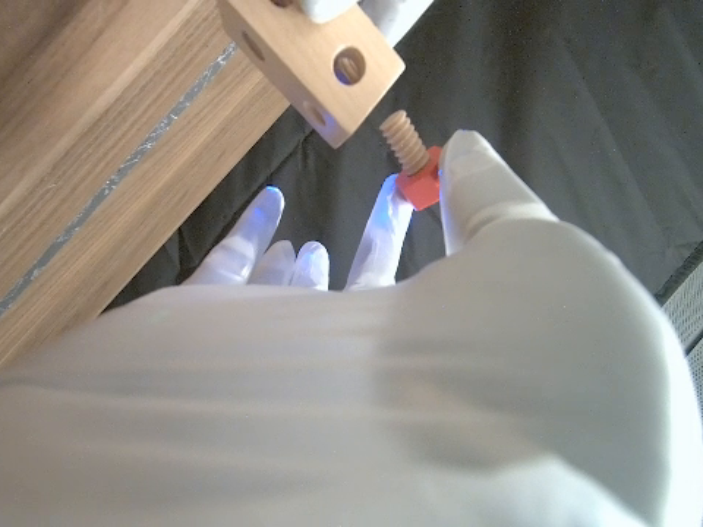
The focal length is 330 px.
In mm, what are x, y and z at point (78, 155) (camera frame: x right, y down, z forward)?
(-203, -74, 227)

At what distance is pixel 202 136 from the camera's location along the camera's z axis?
37.2cm

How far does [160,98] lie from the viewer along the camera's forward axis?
262 millimetres

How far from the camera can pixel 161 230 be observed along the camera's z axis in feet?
1.550

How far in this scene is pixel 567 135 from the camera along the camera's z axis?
68.2cm

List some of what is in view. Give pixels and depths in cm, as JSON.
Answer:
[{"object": "wooden block", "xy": [312, 59], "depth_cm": 11.1}, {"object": "red-headed screw", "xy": [407, 154], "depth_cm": 12.8}]

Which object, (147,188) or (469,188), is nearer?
(469,188)

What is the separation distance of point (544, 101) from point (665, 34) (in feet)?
0.949

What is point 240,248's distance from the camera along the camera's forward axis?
0.440 feet

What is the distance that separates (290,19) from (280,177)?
0.468 m

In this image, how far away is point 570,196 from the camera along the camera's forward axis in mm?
693

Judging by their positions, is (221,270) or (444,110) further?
(444,110)

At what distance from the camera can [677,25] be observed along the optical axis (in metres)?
0.719

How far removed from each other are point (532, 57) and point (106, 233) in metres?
0.759

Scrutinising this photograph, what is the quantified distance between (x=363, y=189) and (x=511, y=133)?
30.7 centimetres

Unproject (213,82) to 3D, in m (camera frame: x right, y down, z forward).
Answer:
(-0.136, -0.162, 0.311)

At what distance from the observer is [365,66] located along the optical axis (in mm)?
115

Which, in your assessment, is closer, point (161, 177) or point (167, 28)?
point (167, 28)
